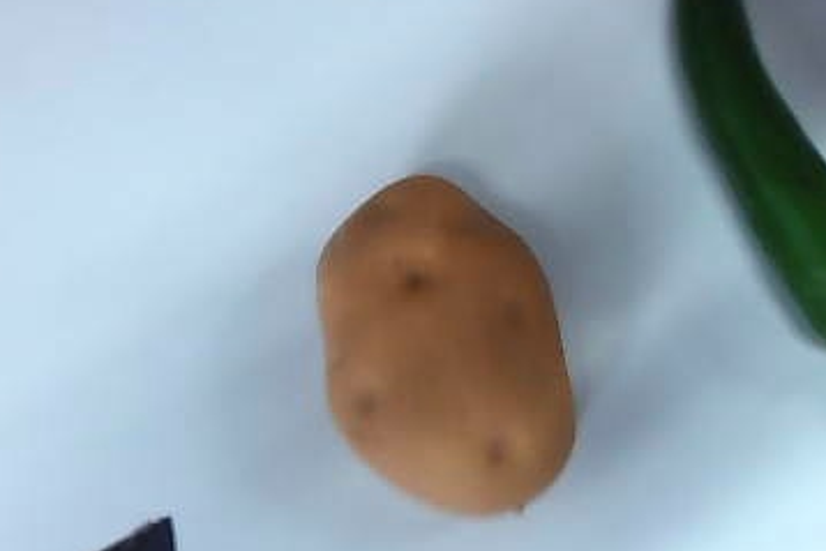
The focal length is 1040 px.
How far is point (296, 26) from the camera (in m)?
0.33
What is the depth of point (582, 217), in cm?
31.4
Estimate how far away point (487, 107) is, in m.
0.32
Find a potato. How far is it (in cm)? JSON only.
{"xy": [444, 346], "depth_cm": 24.9}
